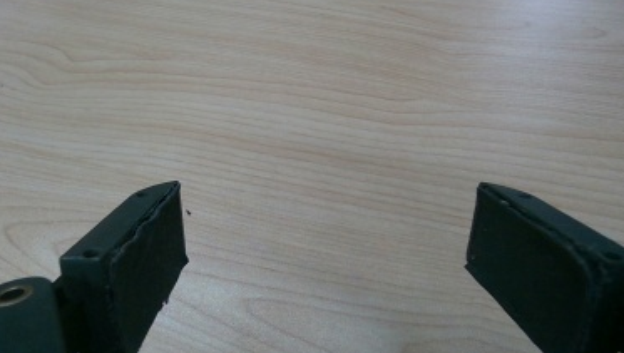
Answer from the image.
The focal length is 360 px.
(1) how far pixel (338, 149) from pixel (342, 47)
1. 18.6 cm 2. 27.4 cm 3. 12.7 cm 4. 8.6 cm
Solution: 4.
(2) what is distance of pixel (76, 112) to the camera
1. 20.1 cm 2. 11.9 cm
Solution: 1.
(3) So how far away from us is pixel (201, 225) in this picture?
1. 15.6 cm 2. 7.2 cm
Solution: 1.
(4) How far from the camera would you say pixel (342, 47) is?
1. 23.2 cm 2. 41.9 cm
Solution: 1.
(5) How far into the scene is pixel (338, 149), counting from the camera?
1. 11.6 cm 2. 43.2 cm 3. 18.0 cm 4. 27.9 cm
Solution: 3.
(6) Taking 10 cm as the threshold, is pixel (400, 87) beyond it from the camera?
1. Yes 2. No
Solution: 1.
